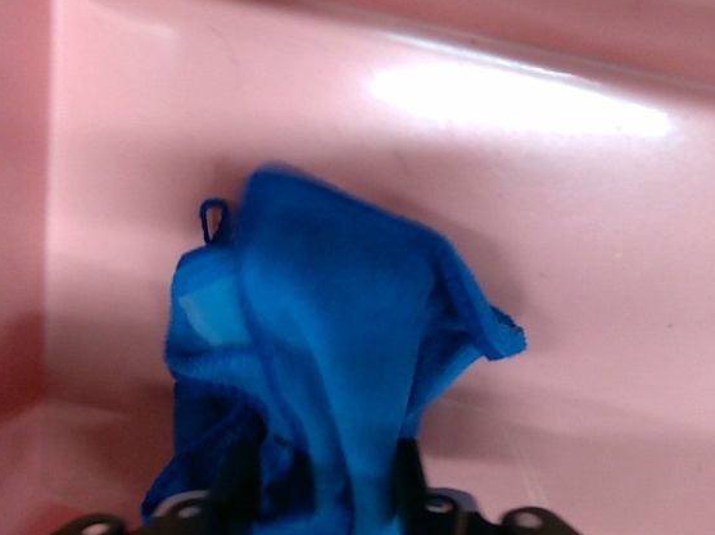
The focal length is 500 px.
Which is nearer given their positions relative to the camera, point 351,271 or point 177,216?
point 351,271

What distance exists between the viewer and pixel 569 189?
0.15 m

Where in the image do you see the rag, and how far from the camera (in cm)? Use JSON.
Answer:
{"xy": [329, 347], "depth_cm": 13.4}

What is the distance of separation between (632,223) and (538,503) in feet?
0.34

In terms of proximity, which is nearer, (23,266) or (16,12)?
(16,12)

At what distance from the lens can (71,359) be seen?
196 mm

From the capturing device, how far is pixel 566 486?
0.17 meters

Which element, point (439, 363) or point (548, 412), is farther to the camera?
point (548, 412)

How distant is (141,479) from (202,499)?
0.11m

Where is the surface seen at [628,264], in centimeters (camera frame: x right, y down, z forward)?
(8.4, -0.1, 15.3)

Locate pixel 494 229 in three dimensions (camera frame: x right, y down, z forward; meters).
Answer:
(0.043, -0.012, 0.157)

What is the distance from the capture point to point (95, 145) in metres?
0.17

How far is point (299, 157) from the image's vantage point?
161 mm

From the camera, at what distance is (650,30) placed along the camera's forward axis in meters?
0.13

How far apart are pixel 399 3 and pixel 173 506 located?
0.14 metres

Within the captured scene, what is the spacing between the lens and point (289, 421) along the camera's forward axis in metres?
0.15

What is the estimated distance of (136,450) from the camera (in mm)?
202
